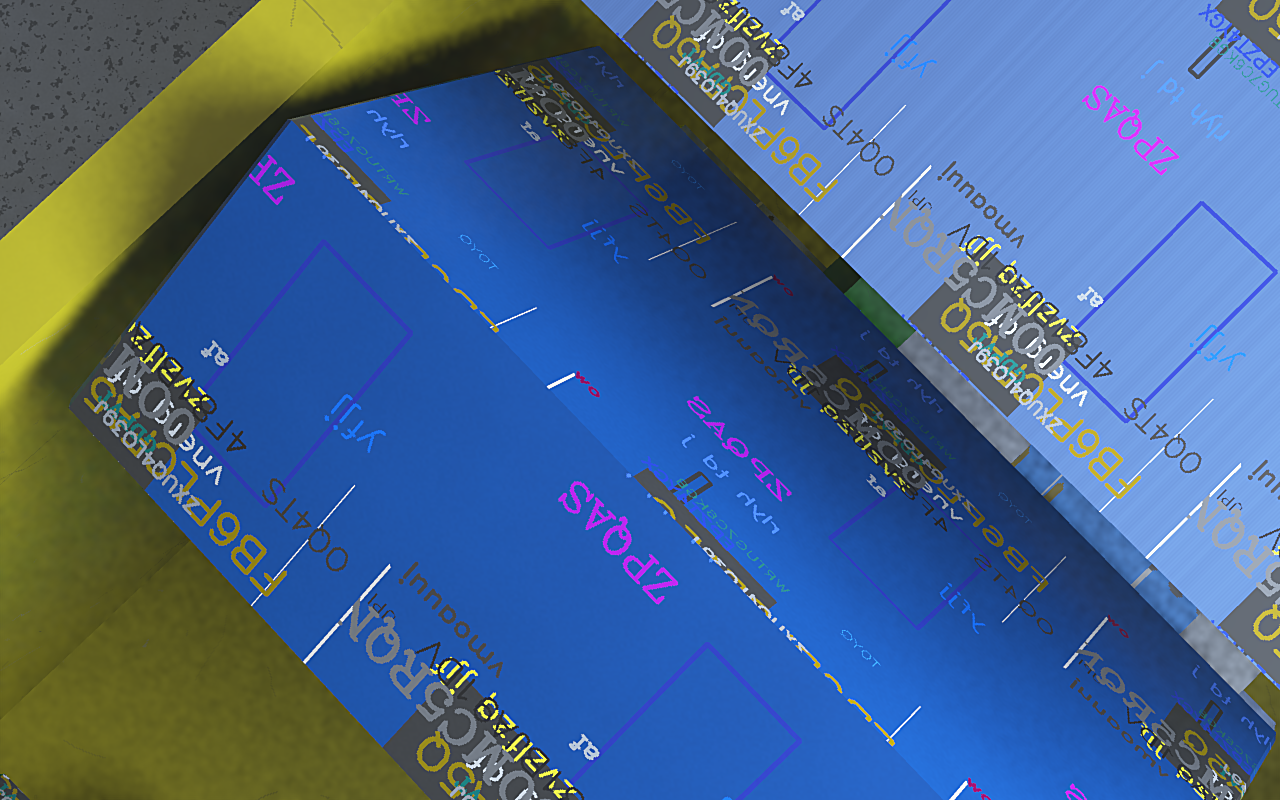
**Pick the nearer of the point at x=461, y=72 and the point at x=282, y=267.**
point at x=282, y=267

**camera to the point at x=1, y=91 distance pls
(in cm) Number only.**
62.1

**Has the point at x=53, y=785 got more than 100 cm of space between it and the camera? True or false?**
False

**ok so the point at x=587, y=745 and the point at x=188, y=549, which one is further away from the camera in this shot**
point at x=188, y=549

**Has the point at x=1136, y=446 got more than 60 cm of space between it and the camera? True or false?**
False

